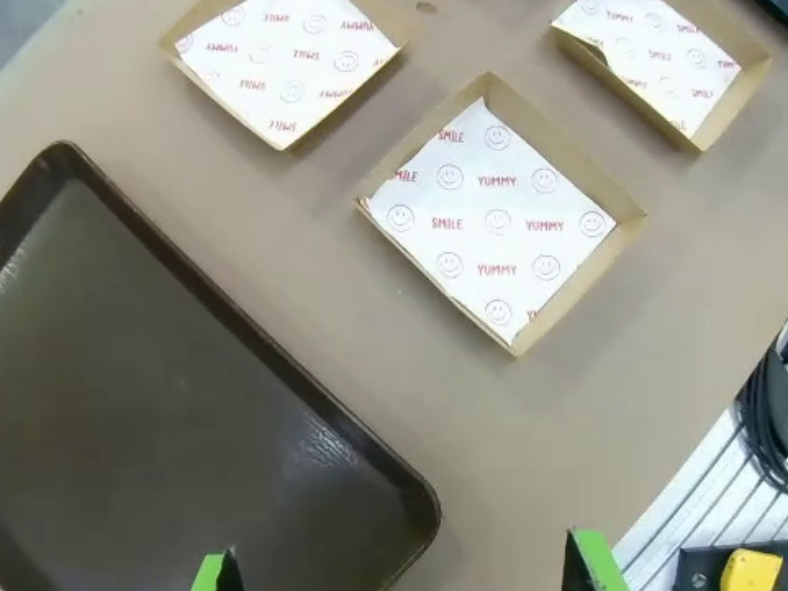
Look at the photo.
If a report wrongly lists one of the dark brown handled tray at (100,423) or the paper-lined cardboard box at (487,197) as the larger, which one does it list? the paper-lined cardboard box
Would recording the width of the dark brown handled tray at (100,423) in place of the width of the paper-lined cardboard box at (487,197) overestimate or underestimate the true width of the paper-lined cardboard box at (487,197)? overestimate
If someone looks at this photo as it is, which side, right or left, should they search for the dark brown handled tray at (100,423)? left
